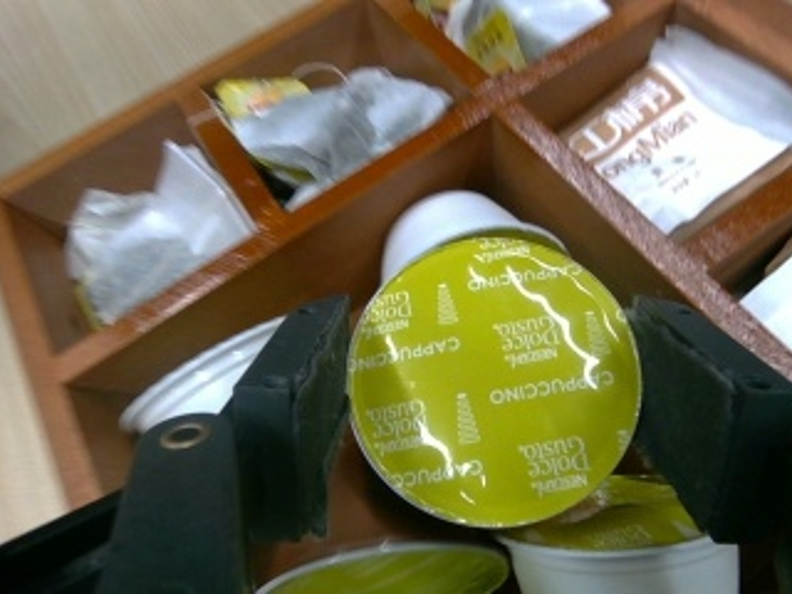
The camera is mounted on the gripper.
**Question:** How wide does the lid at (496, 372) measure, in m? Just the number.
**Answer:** 0.046

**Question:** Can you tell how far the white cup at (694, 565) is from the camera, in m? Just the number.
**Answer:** 0.090

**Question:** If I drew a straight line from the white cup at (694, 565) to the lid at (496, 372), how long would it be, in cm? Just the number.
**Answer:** 4.8

